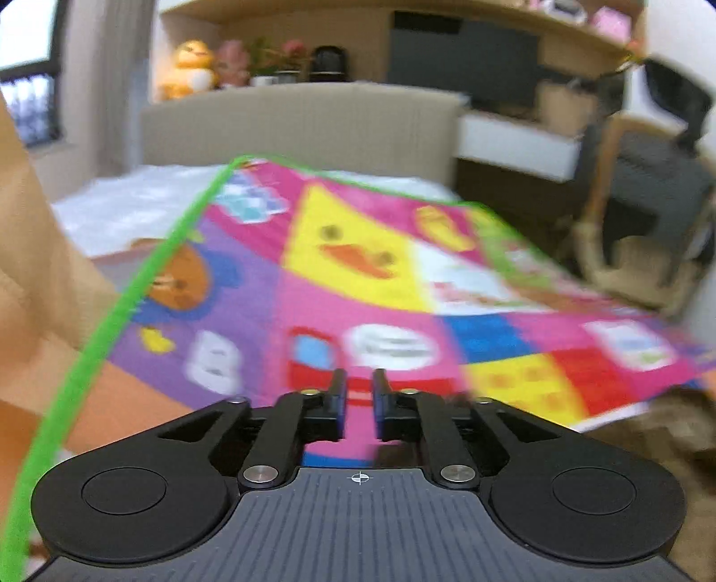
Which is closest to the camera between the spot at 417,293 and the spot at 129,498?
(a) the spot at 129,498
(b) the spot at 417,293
a

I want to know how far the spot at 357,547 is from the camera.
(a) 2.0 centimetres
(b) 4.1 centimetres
b

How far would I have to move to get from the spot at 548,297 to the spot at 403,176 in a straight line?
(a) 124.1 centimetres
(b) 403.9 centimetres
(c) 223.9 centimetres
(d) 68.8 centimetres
d

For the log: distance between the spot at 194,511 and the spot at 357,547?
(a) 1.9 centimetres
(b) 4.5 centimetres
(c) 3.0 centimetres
c

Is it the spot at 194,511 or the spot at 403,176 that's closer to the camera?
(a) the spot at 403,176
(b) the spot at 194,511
b

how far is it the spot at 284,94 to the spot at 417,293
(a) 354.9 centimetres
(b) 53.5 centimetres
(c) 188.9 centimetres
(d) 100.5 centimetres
d

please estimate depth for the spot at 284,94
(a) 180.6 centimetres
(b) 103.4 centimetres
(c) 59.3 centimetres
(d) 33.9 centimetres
b

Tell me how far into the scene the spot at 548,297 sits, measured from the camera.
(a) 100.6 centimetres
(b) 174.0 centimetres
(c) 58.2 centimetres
c

